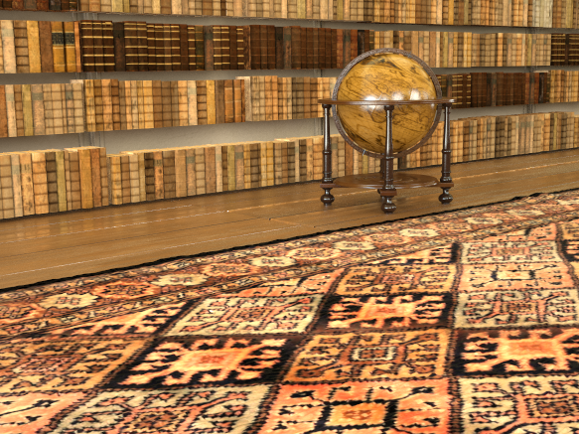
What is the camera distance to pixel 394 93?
7688 mm

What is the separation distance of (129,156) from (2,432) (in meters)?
5.44

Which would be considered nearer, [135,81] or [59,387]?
[59,387]

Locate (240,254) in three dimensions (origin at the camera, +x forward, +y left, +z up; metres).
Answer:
(5.96, 0.33, -0.26)

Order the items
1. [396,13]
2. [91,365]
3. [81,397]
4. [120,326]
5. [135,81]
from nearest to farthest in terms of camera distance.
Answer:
[81,397], [91,365], [120,326], [135,81], [396,13]

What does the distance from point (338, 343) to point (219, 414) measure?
969mm

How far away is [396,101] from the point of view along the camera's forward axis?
7507 millimetres

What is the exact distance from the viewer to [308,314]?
14.7ft

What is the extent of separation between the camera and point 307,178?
32.3 feet

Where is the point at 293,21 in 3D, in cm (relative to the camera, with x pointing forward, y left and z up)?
(1072, -5, 237)

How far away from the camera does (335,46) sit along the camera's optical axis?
10.4 meters

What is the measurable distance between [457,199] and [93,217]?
11.3 ft

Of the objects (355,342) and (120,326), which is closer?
(355,342)

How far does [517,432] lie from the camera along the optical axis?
9.83 feet

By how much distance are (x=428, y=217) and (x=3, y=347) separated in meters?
4.14

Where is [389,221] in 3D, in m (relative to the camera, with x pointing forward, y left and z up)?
(7.16, -0.82, -0.04)

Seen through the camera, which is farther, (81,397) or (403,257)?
(403,257)

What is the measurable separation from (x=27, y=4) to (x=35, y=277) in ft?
11.2

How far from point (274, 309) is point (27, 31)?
182 inches

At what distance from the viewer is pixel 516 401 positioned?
10.7 feet

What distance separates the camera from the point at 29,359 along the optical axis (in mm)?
3842

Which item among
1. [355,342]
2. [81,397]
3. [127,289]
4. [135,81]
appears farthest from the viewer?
[135,81]

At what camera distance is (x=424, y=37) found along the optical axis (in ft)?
37.7
